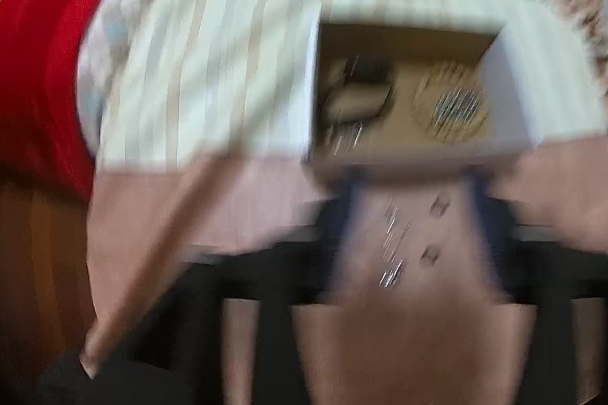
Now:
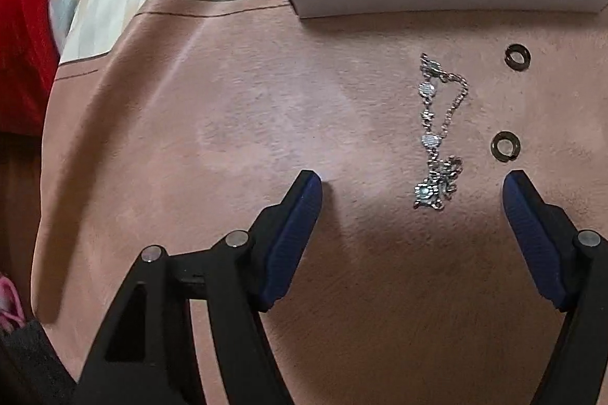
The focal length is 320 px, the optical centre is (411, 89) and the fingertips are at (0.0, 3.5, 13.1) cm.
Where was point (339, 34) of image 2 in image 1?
[336, 186]
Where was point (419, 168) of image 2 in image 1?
[381, 269]
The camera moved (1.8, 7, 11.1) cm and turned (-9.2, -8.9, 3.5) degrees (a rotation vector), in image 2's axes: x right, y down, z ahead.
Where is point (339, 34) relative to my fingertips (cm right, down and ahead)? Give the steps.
Same point in image 1: (336, 186)
Lens distortion: too large to triangulate
Depth ≈ 15.2 cm
Right of the camera = (x − centre x) × depth / focal length = (339 − 411) × 15.2 / 320 = -3.4 cm
Down from the camera = (y − centre y) × depth / focal length = (34 − 89) × 15.2 / 320 = -2.6 cm
Offset = (right, down, depth) − fingertips = (-3.4, -2.6, 15.2) − (0.0, 3.5, 13.1) = (-3.4, -6.1, 2.1) cm
Between the fingers? no
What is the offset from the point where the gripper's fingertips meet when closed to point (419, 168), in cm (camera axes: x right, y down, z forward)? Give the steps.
Same point in image 1: (381, 269)
Lens distortion: too large to triangulate
Depth ≈ 13.2 cm
Right of the camera = (x − centre x) × depth / focal length = (419 − 411) × 13.2 / 320 = 0.3 cm
Down from the camera = (y − centre y) × depth / focal length = (168 − 89) × 13.2 / 320 = 3.3 cm
Offset = (right, down, depth) − fingertips = (0.3, 3.3, 13.2) − (0.0, 3.5, 13.1) = (0.3, -0.2, 0.1) cm
Between the fingers? yes
